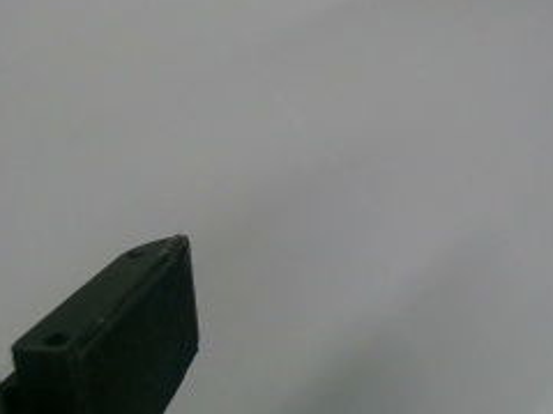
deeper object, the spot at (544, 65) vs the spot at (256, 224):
spot at (544, 65)
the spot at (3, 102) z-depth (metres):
0.25
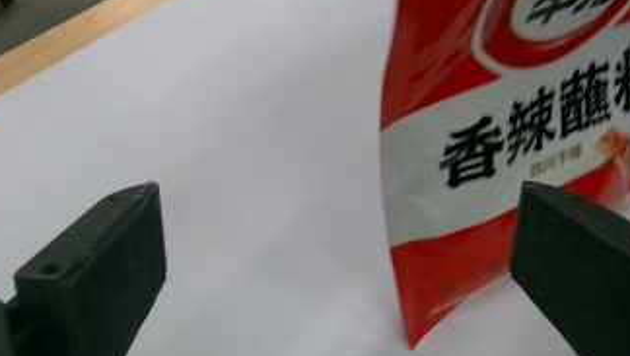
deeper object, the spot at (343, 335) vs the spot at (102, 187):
spot at (102, 187)
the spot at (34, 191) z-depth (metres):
0.27
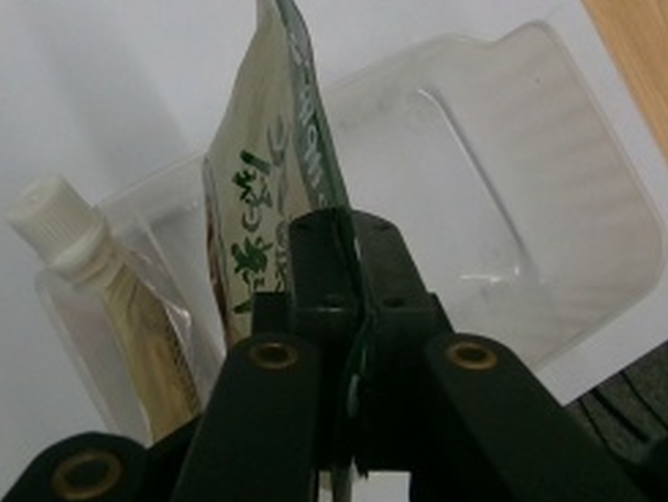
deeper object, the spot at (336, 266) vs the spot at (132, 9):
spot at (132, 9)
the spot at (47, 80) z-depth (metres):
0.29
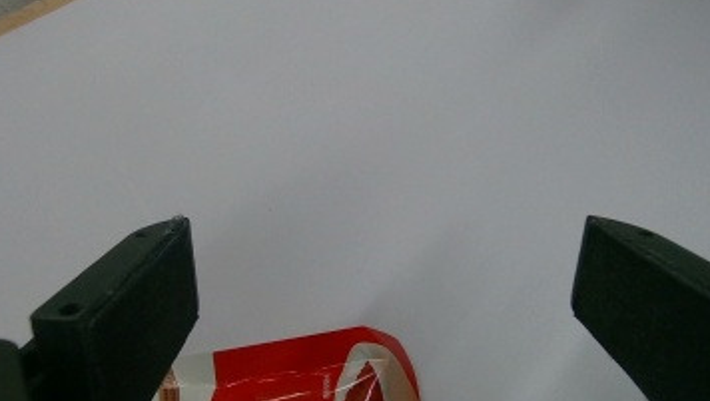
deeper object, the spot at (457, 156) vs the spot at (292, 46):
spot at (292, 46)
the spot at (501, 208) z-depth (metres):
0.18
